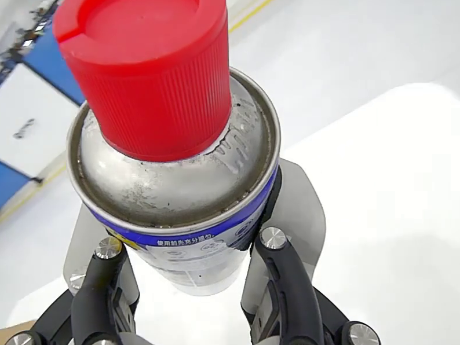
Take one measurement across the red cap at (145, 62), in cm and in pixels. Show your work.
Physical span ≈ 3.0 cm
Endpoints: (68, 66), (227, 58)
Span in pixels = √((227 − 68)² + (66 − 58)²) = 159 px
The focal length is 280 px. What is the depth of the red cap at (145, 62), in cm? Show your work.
Distance from the camera = focal length × physical span / span in pixels = 280 × 3.0 / 159 = 5.3 cm
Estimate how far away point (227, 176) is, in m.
0.073
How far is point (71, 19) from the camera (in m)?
0.052
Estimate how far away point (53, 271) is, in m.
2.240
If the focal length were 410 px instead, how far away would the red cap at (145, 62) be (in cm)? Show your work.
Distance from the camera = focal length × physical span / span in pixels = 410 × 3.0 / 159 = 7.7 cm
